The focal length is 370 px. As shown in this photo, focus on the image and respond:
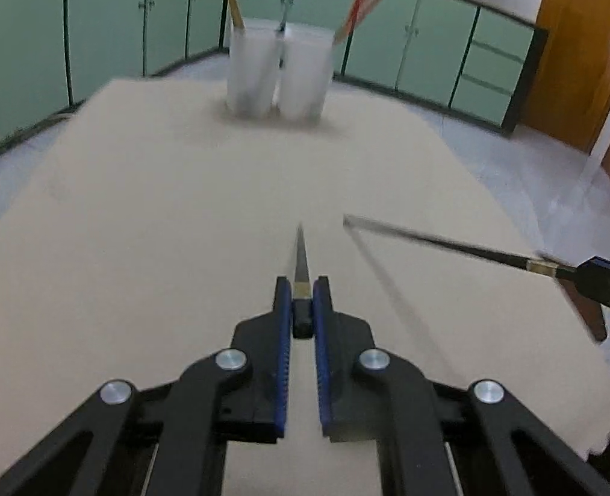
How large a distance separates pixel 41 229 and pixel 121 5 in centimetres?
168.4

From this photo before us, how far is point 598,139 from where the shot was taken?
227.8cm

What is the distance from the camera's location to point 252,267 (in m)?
0.298

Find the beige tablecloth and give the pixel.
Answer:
[155,238]

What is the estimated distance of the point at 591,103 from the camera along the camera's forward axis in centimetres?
214.1

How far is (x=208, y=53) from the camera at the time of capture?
2295 millimetres

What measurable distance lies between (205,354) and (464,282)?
23.5 cm

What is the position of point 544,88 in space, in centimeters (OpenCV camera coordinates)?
(188.5, -117.1, 224.2)

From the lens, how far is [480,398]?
0.234 ft

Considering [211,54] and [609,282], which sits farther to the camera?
[211,54]

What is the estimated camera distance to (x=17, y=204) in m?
0.290

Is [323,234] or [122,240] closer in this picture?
[122,240]

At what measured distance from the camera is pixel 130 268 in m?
0.272

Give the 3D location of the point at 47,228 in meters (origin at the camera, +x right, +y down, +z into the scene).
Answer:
(-0.233, -0.010, 0.278)

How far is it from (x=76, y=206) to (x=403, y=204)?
341 mm

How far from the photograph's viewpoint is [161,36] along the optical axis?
1.725m

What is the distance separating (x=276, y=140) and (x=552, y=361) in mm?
401

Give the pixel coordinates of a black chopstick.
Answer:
(299, 254)

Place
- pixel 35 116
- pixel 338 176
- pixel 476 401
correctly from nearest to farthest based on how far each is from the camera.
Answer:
pixel 476 401 < pixel 338 176 < pixel 35 116
